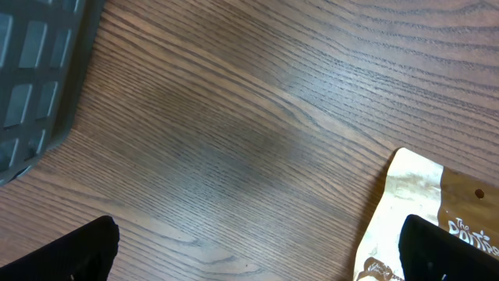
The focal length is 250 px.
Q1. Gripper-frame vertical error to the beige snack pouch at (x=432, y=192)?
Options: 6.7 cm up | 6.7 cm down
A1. 6.7 cm down

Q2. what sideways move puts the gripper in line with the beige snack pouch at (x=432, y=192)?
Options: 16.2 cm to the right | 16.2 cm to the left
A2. 16.2 cm to the right

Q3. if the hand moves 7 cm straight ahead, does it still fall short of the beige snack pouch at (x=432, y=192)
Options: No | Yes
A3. Yes

